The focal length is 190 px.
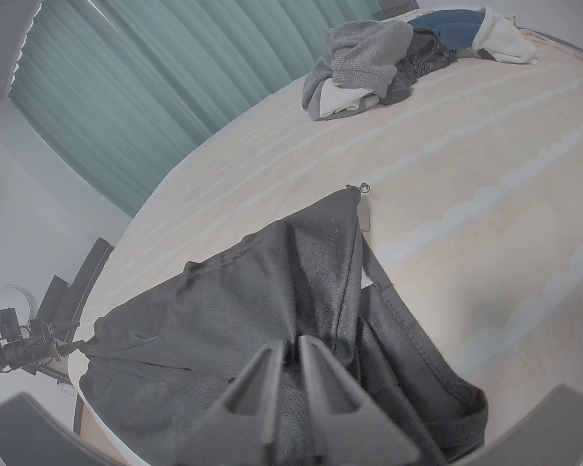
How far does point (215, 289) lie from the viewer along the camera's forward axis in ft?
0.582

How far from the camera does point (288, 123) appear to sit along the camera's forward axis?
0.402 meters

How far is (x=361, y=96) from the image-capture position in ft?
0.785

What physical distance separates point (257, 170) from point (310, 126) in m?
0.125

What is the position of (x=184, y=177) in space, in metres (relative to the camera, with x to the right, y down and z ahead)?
(-0.431, -0.228, 0.710)

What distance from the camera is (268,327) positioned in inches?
4.92

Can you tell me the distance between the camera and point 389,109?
23.1 cm

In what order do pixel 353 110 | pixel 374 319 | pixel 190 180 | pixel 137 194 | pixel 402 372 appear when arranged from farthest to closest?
pixel 137 194 → pixel 190 180 → pixel 353 110 → pixel 374 319 → pixel 402 372

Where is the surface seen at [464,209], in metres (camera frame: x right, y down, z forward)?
(0.118, -0.017, 0.107)

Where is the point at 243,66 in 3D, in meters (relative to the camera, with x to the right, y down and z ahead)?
(-0.330, -1.178, 1.107)

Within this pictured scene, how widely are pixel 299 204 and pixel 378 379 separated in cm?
16.2

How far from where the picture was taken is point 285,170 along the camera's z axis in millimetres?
262

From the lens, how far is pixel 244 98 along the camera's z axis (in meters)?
1.279

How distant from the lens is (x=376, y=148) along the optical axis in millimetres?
193

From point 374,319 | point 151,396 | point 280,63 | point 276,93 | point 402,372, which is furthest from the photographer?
point 280,63

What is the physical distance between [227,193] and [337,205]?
231 millimetres

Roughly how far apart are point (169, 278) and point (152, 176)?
6.622 ft

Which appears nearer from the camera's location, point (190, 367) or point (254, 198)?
point (190, 367)

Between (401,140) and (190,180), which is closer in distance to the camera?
(401,140)

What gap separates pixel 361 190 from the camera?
0.539 feet

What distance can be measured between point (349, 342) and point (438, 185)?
5.19 inches

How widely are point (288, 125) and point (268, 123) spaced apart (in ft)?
0.474

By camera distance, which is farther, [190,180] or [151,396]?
[190,180]
